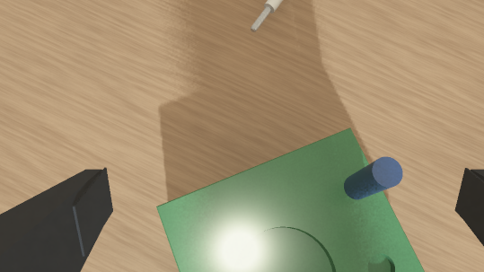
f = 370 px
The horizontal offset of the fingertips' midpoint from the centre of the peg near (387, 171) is 3.9 centimetres.
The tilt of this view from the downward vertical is 17 degrees.
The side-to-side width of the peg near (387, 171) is 1.1 centimetres.
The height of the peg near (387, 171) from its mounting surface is 3.3 centimetres.
